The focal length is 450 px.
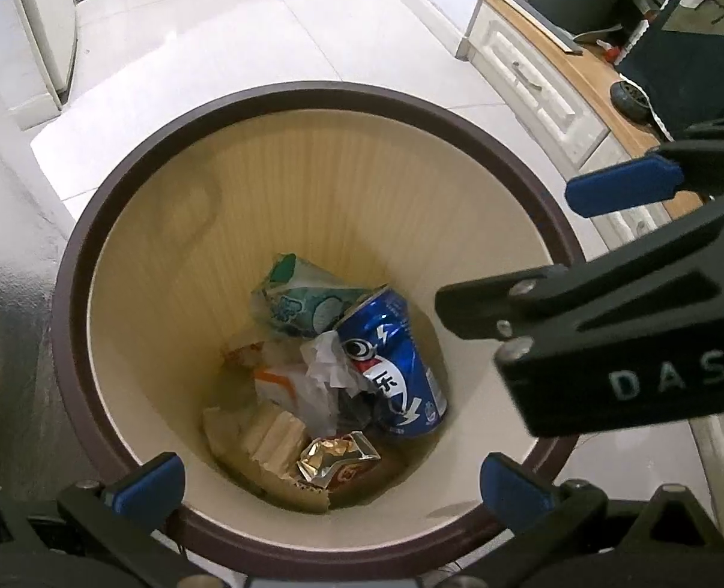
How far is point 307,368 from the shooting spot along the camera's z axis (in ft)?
1.15

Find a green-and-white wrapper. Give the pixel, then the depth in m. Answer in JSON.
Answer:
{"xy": [304, 299], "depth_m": 0.339}

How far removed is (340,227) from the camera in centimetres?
33.3

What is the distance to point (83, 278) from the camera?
0.17 m

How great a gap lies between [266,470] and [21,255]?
0.810 feet

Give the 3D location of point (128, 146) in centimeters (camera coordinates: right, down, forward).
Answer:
(-48.7, -33.2, 82.9)

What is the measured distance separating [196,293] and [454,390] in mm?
205

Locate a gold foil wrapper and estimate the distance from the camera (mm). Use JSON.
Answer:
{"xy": [333, 455], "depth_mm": 305}

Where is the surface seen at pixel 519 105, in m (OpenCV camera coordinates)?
(0.404, -0.490, 1.027)

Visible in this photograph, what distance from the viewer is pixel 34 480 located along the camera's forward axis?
21.8 centimetres

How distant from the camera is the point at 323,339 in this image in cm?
34.4

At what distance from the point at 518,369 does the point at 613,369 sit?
19mm

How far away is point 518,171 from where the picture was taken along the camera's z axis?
0.748 ft

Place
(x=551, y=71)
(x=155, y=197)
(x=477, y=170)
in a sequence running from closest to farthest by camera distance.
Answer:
(x=155, y=197)
(x=477, y=170)
(x=551, y=71)

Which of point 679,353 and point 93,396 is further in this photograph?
point 93,396

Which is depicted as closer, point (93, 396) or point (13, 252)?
point (93, 396)

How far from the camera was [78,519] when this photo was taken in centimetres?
6.8

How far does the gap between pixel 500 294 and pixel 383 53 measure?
118.0 cm

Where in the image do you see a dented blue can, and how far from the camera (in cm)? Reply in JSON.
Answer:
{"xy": [393, 365], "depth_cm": 30.2}

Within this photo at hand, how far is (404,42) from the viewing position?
3.741ft
